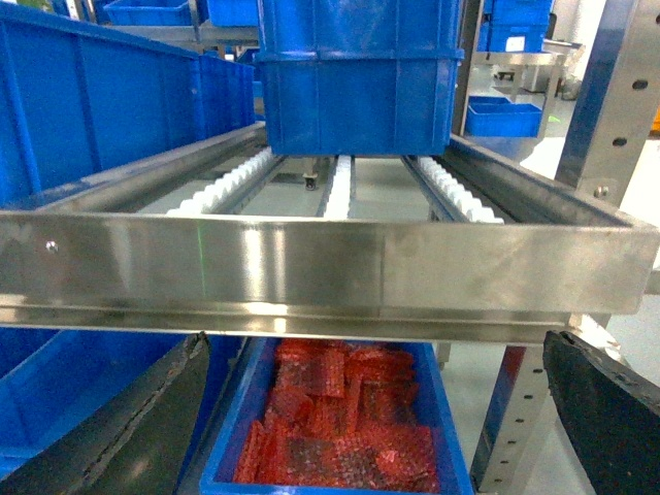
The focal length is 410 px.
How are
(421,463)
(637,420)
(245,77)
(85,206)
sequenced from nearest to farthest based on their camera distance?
(637,420) < (85,206) < (421,463) < (245,77)

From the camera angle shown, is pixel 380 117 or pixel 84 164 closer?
pixel 84 164

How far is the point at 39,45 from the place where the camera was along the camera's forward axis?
14.79 inches

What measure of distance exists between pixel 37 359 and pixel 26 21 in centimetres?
64.5

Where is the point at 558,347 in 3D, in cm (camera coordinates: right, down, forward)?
(5.0, 2.1, 9.3)

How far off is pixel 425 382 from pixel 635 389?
0.724m

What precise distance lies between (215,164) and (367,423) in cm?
52.4

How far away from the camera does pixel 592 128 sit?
370 mm

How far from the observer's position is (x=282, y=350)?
0.899 metres

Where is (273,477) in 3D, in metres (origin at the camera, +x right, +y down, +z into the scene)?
(-0.093, 0.325, 0.605)

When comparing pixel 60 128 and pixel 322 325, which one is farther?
pixel 60 128

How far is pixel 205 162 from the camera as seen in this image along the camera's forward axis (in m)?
0.652

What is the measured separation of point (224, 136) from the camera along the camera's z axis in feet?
2.601

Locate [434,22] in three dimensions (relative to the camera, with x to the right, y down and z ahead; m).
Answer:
(0.153, -0.370, 0.650)

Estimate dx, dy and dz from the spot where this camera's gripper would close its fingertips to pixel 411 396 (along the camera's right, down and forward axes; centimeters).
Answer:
(14.3, 26.4, 74.6)

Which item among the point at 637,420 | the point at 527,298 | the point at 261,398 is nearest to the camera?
the point at 637,420

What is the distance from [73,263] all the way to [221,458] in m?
0.375

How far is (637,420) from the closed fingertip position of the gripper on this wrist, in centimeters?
5.3

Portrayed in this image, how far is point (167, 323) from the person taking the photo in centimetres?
33.6

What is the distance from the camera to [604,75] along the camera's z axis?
35.0 centimetres

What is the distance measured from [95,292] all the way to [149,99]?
379mm

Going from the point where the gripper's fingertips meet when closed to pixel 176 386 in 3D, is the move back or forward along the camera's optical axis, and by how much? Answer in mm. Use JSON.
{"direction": "back", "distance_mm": 20}

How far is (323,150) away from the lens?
74.5cm

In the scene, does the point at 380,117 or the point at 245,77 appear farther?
the point at 245,77

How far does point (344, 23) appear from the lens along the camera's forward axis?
26.12 inches

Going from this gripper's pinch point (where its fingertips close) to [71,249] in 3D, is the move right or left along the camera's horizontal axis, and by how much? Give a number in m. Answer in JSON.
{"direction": "left", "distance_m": 0.206}

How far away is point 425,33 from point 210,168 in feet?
1.328
